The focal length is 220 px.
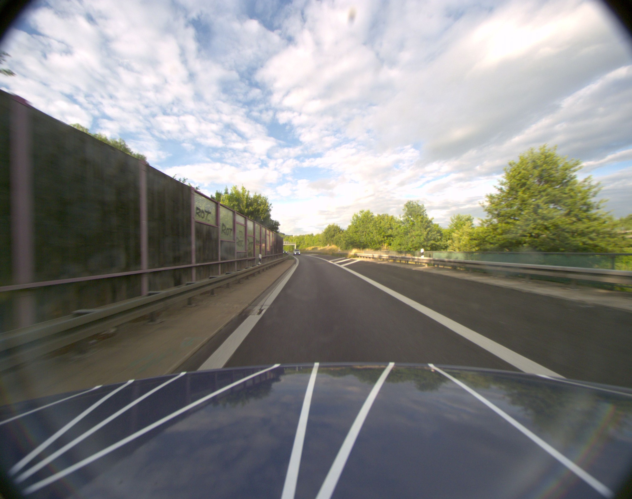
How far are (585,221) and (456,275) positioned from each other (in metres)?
6.61

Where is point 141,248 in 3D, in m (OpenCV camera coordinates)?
(-3.80, -0.07, 4.78)

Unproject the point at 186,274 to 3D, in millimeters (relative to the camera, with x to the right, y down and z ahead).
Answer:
(-3816, 661, 6463)

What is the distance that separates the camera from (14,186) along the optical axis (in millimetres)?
2776

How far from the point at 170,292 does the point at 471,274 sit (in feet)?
37.1

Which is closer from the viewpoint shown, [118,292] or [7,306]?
[7,306]

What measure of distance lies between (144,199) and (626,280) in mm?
10820

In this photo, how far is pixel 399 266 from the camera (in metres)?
15.5

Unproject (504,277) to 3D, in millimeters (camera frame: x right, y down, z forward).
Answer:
(7434, 1016, 8814)

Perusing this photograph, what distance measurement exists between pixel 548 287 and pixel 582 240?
22.0 ft

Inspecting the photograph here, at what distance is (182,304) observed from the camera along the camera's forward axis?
487cm

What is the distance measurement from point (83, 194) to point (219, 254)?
17.7 feet

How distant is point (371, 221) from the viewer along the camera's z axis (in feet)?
152

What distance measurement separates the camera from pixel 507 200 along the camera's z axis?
13.5m

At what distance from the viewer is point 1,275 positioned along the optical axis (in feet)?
8.65

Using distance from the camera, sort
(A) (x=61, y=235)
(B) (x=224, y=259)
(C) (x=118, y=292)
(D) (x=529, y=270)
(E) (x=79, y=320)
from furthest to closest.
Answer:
(B) (x=224, y=259) > (D) (x=529, y=270) > (C) (x=118, y=292) > (E) (x=79, y=320) > (A) (x=61, y=235)

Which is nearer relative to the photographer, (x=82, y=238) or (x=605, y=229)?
(x=82, y=238)

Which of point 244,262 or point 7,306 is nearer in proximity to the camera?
point 7,306

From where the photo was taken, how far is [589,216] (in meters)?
10.3

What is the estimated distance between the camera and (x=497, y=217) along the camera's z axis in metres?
12.2

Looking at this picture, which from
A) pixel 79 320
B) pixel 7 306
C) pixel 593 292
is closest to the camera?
pixel 7 306

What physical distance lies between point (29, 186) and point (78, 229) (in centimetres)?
78

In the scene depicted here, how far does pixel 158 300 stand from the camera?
4.35 m
